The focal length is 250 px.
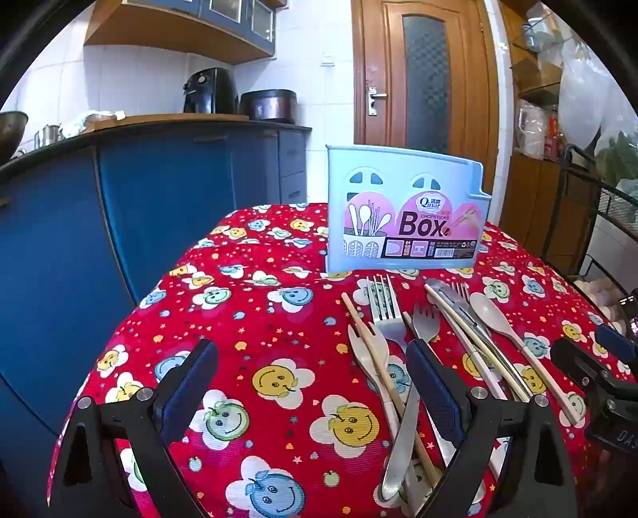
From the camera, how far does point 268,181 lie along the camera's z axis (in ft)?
3.291

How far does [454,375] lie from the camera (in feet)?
0.246

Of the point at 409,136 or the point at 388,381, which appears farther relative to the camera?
the point at 409,136

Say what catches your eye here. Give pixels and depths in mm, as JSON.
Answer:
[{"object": "utensil box", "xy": [403, 210], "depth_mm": 224}, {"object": "table", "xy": [247, 302], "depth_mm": 208}]

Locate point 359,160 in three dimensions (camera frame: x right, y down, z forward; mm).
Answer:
(42, -103, 207)

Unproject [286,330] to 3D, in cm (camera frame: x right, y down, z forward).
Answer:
(-2.1, 4.5, 18.9)

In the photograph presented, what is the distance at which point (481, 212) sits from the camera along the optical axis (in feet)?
0.741

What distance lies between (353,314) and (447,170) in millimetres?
167

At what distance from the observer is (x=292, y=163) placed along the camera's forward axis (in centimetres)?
120.6

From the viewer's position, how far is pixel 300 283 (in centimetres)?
24.7

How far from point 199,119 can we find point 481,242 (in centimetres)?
71.3

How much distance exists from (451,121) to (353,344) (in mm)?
1462

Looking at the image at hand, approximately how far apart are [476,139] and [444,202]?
52.51 inches

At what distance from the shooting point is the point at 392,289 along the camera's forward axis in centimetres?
21.8

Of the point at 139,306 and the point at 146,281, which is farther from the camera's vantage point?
the point at 146,281

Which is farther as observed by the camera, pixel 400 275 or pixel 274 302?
pixel 400 275

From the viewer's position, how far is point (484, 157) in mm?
1060

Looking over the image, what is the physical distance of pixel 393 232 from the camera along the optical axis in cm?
23.7
